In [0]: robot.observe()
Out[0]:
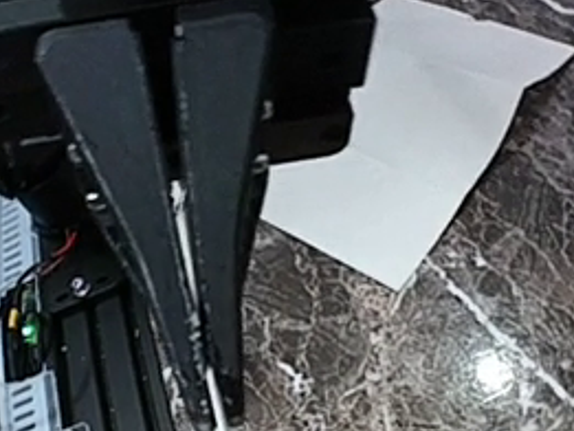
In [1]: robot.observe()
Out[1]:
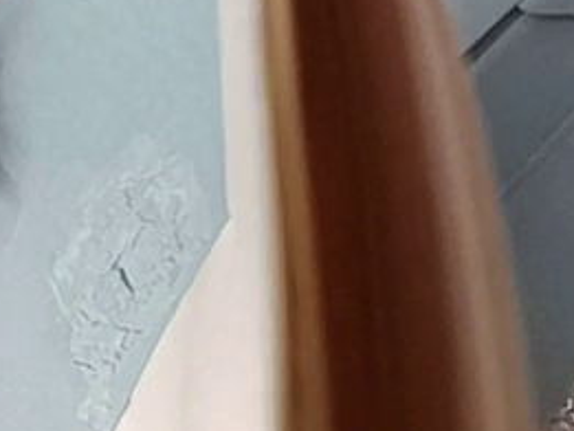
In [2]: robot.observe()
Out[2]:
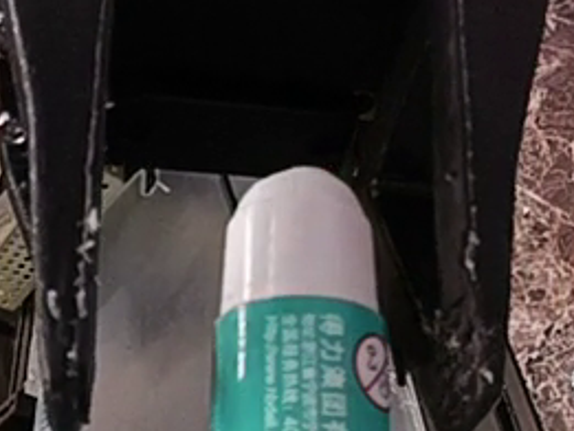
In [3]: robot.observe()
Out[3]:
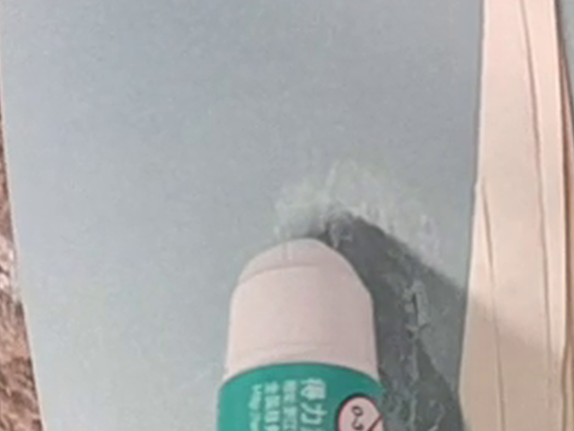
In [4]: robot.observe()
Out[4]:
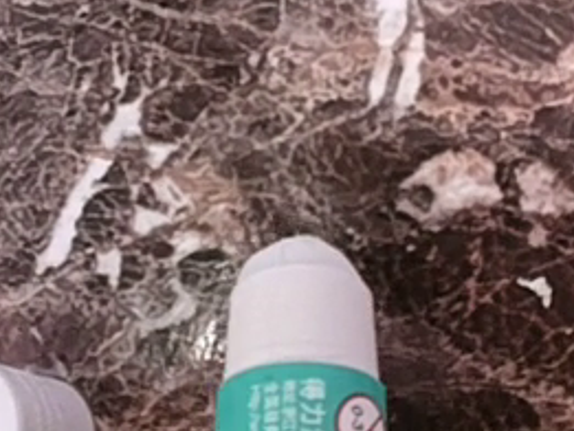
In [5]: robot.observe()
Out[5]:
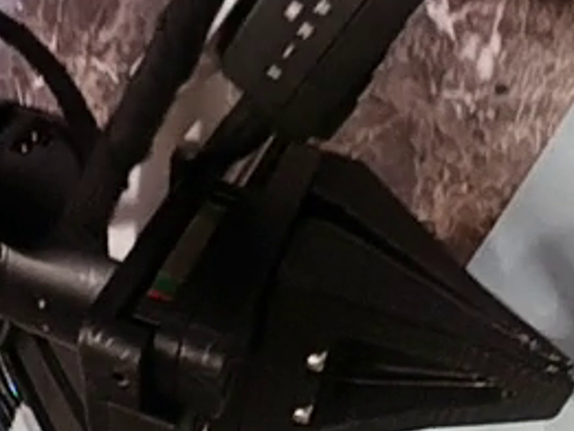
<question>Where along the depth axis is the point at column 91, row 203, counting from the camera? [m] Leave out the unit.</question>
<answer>0.157</answer>
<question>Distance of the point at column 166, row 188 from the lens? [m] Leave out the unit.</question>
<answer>0.160</answer>
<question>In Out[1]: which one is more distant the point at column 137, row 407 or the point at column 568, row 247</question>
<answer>point at column 137, row 407</answer>
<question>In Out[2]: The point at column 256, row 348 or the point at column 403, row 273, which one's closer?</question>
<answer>point at column 256, row 348</answer>
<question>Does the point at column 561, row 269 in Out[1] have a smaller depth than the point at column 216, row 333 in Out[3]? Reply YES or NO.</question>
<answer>YES</answer>
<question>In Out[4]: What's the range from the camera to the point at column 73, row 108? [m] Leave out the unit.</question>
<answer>0.154</answer>
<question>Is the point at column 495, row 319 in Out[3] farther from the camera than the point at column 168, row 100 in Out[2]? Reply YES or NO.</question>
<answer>NO</answer>
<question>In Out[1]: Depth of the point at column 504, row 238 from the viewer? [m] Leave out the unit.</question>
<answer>0.107</answer>
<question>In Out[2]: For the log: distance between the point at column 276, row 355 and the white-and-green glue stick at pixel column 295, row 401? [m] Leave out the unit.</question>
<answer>0.006</answer>
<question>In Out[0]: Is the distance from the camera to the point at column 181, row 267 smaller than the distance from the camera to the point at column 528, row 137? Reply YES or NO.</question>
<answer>YES</answer>
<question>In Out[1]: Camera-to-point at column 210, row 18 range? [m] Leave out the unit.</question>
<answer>0.129</answer>
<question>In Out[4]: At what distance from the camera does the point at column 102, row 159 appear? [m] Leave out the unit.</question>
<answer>0.147</answer>
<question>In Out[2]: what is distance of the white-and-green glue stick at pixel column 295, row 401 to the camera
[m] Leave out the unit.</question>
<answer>0.084</answer>
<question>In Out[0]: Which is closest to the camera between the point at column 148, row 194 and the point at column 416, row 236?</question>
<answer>point at column 148, row 194</answer>
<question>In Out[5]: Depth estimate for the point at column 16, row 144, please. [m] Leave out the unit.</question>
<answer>0.172</answer>
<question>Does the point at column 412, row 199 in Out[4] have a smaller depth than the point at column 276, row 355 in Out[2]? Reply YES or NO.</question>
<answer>NO</answer>
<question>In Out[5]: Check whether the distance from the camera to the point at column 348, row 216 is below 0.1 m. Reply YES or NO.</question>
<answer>NO</answer>
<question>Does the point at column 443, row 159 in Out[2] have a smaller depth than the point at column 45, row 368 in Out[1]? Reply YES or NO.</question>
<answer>YES</answer>
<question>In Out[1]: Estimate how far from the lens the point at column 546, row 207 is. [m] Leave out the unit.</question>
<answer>0.103</answer>
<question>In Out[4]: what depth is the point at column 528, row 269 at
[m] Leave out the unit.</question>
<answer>0.113</answer>
